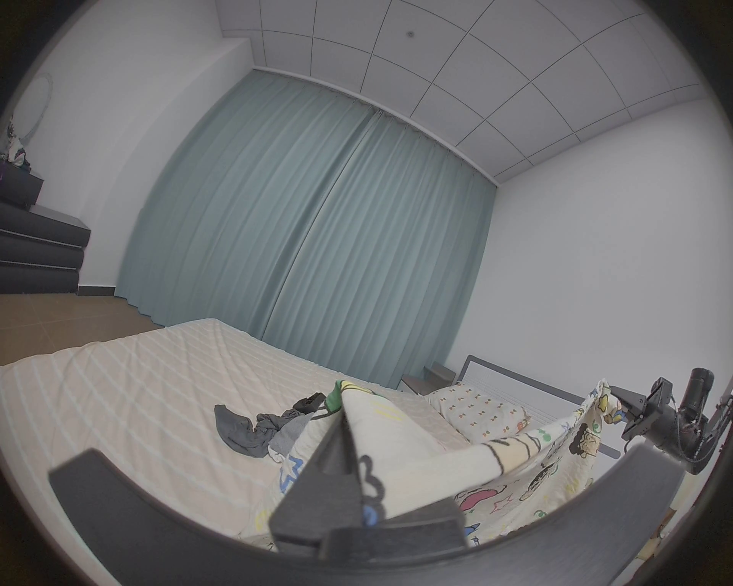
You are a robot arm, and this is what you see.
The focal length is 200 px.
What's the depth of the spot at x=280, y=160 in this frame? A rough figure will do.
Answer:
It's 145 cm away.
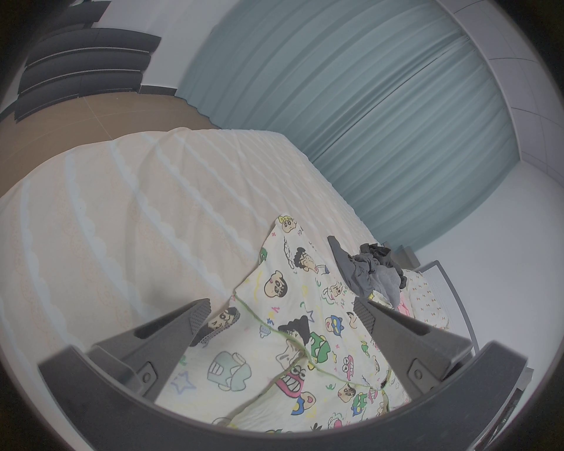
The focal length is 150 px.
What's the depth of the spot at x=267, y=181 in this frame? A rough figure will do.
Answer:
It's 41 cm away.
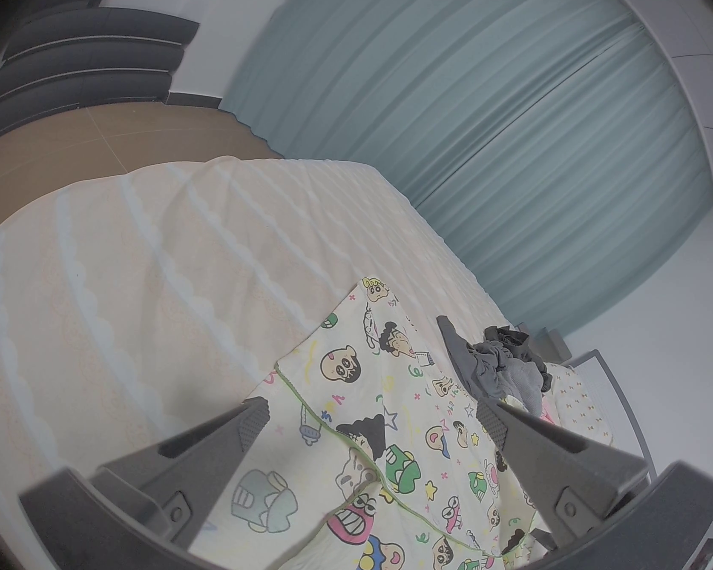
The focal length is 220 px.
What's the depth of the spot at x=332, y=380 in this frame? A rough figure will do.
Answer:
It's 20 cm away.
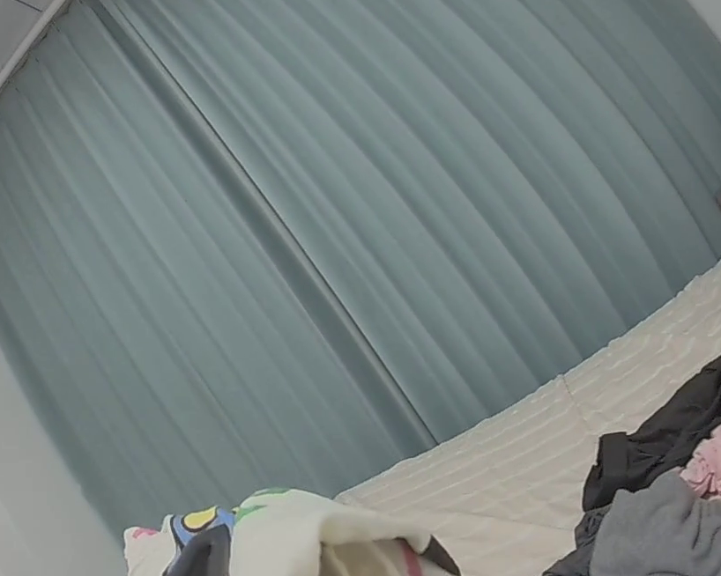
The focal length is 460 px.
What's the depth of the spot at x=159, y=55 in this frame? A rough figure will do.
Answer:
It's 165 cm away.
